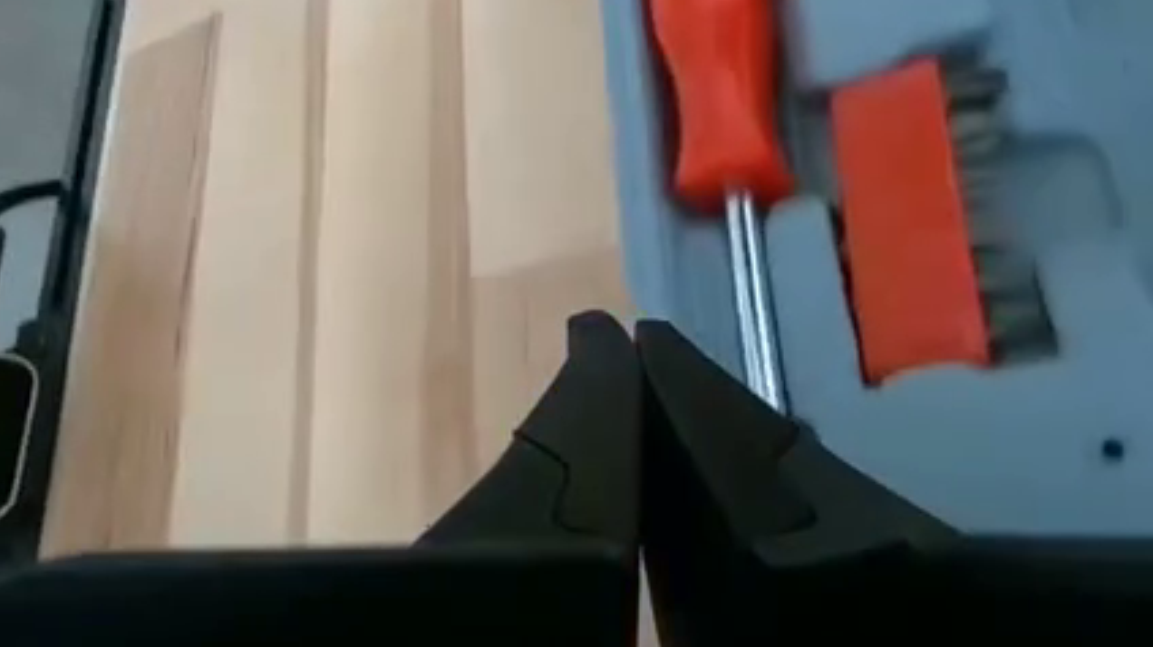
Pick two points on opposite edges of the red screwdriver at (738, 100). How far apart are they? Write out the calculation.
Real span ≈ 1.6 cm
Opposite edges: (678, 109), (772, 96)
Span in the image = √((772 − 678)² + (109 − 96)²) = 95 px
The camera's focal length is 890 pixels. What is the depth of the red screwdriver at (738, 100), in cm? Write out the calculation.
Depth = focal length × real span ÷ span in the image = 890 × 1.6 ÷ 95 = 15.0 cm
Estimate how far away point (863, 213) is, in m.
0.133
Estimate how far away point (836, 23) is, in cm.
14.6
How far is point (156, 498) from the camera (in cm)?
21.4
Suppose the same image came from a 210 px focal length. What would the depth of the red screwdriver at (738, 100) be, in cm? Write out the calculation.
Depth = focal length × real span ÷ span in the image = 210 × 1.6 ÷ 95 = 3.5 cm
